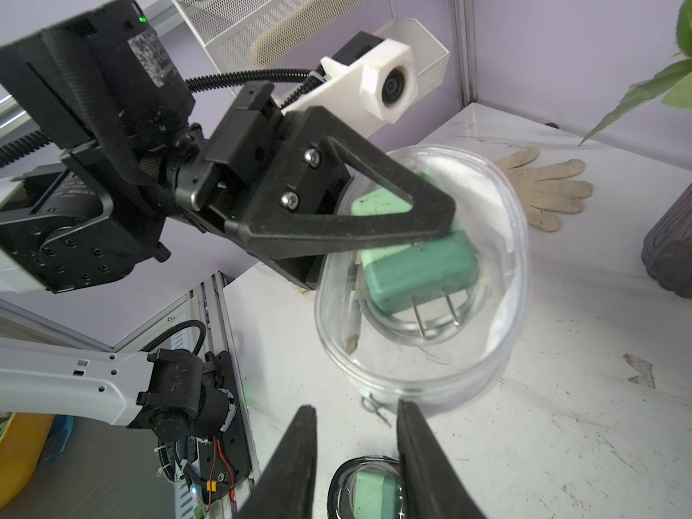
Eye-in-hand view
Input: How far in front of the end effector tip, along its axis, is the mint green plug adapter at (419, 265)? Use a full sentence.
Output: Ignoring sideways offset, the mint green plug adapter at (419, 265) is ahead of the fingertips along the tool axis by 31 millimeters.
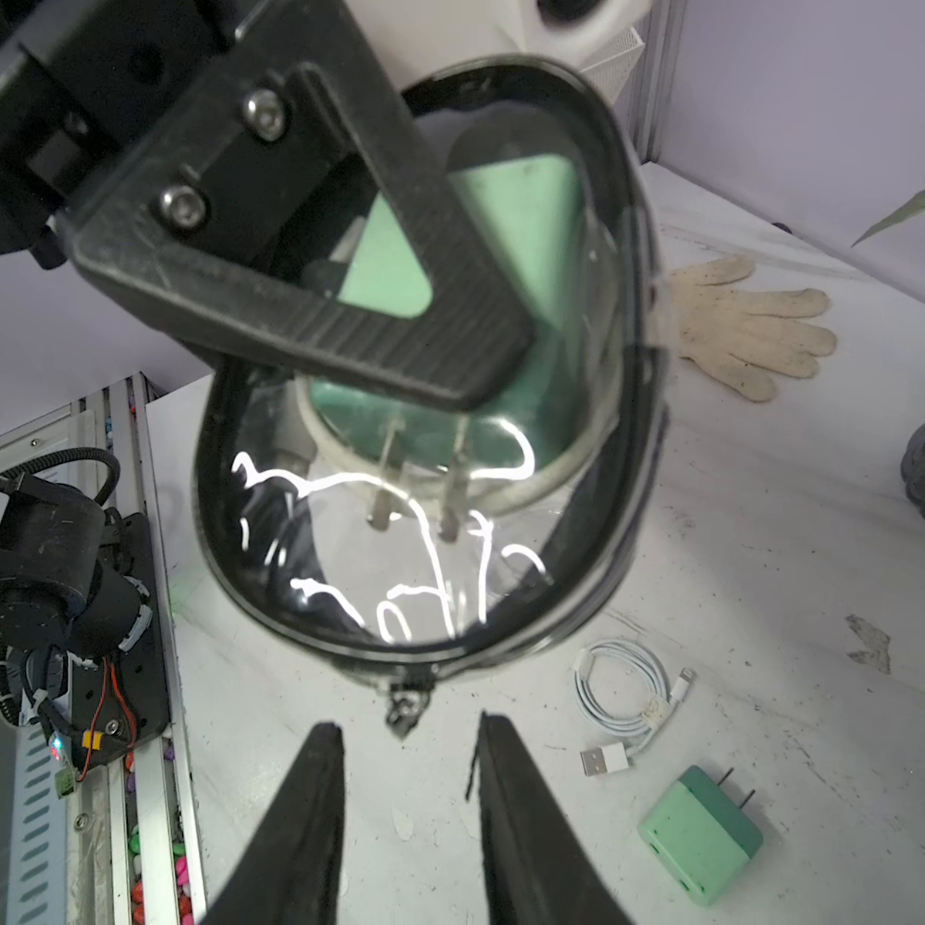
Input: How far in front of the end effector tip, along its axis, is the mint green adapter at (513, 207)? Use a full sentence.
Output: Ignoring sideways offset, the mint green adapter at (513, 207) is ahead of the fingertips along the tool axis by 28 millimeters.
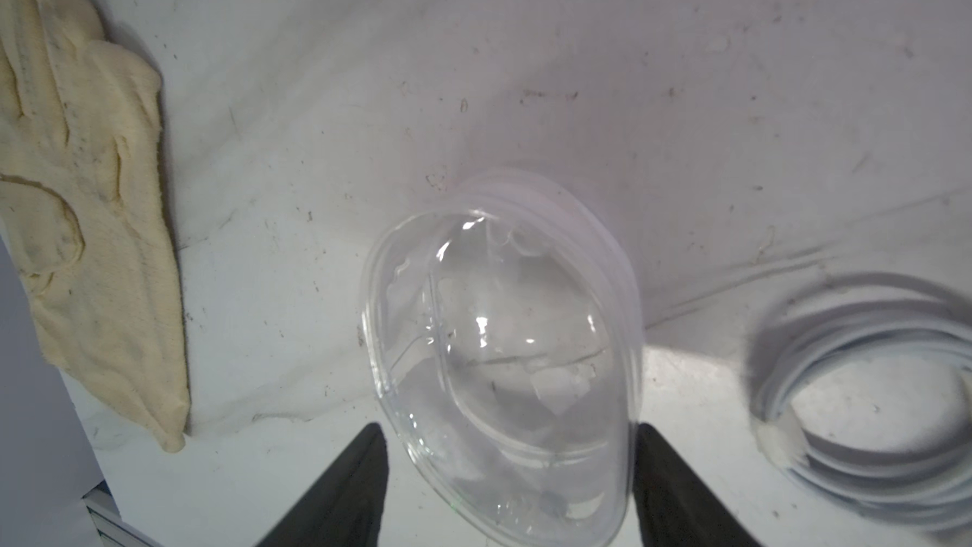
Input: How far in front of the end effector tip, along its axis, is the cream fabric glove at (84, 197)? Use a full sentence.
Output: Ignoring sideways offset, the cream fabric glove at (84, 197) is ahead of the fingertips along the tool axis by 111 millimeters.
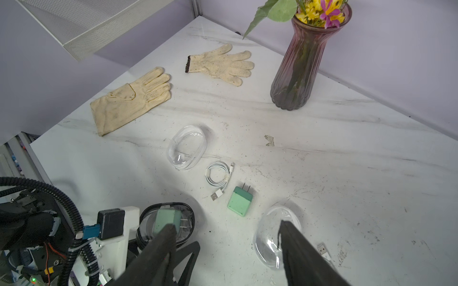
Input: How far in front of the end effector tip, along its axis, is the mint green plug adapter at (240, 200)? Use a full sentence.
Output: Ignoring sideways offset, the mint green plug adapter at (240, 200) is ahead of the fingertips along the tool axis by 182 millimeters.
